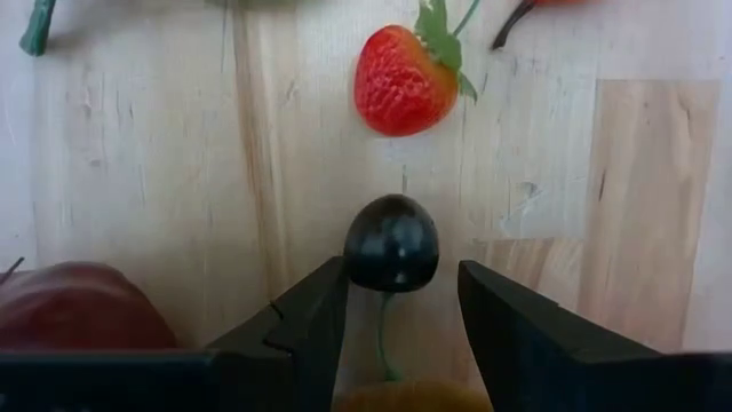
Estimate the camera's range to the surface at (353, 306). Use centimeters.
10.9cm from the camera.
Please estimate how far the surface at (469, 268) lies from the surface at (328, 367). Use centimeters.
Just about 4.4cm.
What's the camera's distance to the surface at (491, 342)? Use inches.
3.3in.
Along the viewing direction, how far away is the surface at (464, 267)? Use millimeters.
101mm.
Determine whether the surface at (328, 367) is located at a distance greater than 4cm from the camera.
Yes.
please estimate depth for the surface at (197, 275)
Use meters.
Close to 0.101m.
